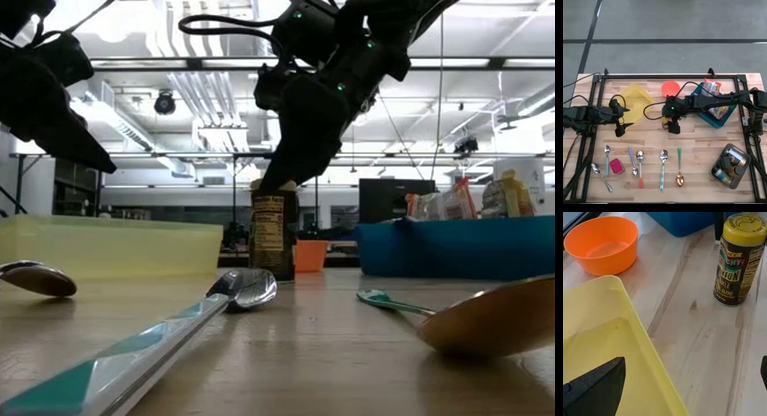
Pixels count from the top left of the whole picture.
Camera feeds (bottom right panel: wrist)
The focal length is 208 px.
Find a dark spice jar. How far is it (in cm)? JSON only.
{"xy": [736, 272], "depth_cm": 24.2}
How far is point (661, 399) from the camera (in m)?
0.224
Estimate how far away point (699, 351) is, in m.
0.254
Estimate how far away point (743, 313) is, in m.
0.283
